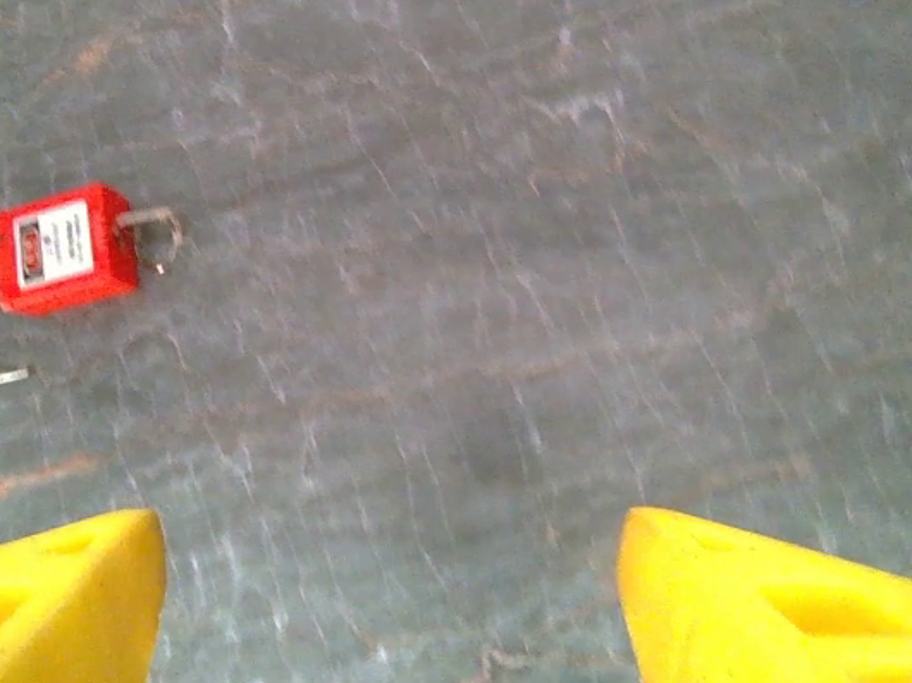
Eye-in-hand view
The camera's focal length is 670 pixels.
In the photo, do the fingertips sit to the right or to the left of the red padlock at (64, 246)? right
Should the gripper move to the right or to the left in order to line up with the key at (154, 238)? left
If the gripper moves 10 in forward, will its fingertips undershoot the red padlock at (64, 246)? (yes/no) no
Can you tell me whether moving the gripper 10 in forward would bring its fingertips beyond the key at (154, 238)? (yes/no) yes
